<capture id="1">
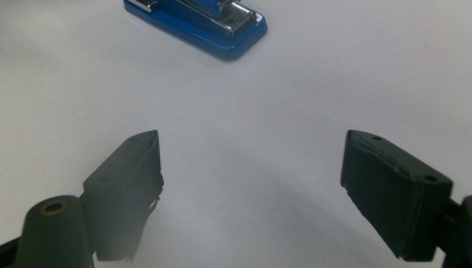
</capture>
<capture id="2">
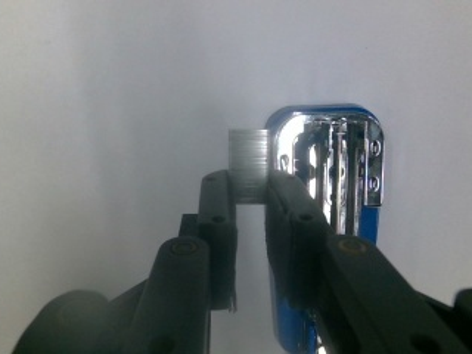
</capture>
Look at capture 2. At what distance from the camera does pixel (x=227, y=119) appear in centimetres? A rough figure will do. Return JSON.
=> {"value_cm": 17}
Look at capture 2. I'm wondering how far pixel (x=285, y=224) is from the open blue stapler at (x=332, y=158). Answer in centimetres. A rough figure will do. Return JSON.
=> {"value_cm": 8}
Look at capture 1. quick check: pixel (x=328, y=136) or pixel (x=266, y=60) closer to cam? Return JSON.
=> {"value": "pixel (x=328, y=136)"}
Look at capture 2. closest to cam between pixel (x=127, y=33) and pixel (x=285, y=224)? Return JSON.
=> {"value": "pixel (x=285, y=224)"}
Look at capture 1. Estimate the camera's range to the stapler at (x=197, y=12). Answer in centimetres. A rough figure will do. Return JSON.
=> {"value_cm": 19}
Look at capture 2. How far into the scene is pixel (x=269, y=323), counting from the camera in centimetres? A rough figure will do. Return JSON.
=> {"value_cm": 19}
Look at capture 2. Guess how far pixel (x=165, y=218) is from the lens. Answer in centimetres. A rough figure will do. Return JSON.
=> {"value_cm": 18}
